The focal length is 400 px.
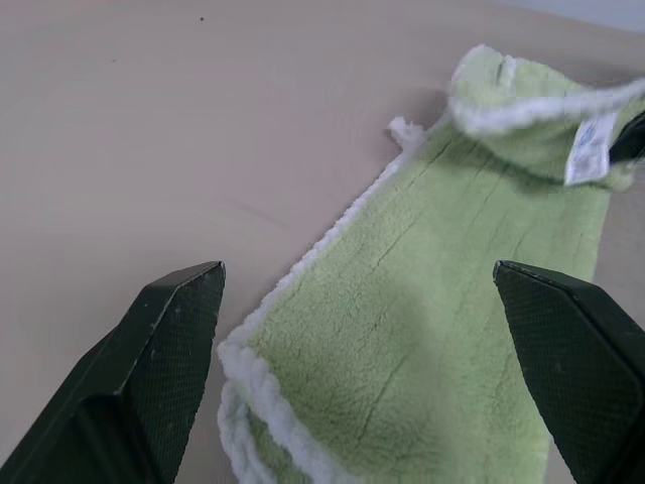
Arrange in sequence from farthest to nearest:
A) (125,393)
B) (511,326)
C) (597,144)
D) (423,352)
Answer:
1. (597,144)
2. (423,352)
3. (511,326)
4. (125,393)

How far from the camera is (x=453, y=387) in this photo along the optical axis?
0.417ft

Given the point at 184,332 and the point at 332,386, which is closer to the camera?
the point at 184,332

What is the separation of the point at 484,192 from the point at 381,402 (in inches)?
5.35

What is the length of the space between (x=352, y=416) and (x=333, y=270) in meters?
0.058

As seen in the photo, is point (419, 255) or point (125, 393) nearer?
point (125, 393)

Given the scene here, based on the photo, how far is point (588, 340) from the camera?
6.6 centimetres

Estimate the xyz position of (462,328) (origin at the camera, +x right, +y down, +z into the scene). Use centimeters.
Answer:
(5.1, 3.1, 14.4)

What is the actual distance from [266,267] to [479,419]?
0.095 meters

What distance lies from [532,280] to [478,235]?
0.104 m

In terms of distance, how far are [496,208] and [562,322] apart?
0.139 metres

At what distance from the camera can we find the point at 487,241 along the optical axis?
0.183m

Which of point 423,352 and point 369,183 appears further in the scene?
point 369,183

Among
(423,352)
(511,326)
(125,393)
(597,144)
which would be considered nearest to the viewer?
(125,393)

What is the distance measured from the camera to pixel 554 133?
0.193 meters

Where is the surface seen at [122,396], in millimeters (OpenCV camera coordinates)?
(-29, 22, 56)

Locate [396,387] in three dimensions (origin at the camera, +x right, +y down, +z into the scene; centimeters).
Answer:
(2.3, 4.4, 12.2)

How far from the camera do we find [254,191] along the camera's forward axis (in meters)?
0.202

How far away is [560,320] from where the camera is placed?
7.4cm

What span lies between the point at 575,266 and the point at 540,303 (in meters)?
0.123

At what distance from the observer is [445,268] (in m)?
0.166

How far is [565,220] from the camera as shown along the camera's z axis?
204 mm

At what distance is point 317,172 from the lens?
21.7 cm
